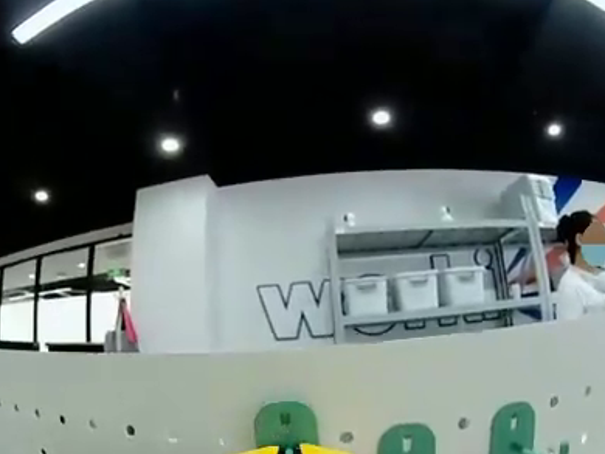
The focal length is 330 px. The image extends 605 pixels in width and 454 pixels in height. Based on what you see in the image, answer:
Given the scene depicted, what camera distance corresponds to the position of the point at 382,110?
224.8cm

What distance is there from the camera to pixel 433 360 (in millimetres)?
118

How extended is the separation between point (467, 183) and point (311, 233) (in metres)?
1.565

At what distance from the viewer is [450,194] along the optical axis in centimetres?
278.5

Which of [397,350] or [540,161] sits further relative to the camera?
[540,161]

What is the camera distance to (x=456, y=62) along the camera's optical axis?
2.072m

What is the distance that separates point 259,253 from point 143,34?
198.1cm

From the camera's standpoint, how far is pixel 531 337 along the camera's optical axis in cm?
11.6

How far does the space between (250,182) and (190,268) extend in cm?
98.4

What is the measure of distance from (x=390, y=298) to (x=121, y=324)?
200.3cm

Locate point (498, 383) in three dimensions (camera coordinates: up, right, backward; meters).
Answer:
(-0.062, 0.086, -0.111)

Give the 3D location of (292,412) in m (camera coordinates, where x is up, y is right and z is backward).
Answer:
(-0.072, -0.004, -0.113)

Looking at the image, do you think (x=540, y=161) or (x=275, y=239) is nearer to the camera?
(x=275, y=239)

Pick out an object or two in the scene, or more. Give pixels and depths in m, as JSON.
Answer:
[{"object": "white pegboard mounting plate", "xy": [98, 439], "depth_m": 0.116}, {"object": "green hook", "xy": [286, 426], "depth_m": 0.111}]

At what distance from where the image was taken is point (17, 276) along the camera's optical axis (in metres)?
3.480

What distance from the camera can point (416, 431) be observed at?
10.8 centimetres

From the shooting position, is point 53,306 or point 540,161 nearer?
point 540,161

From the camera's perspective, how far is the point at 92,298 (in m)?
3.176
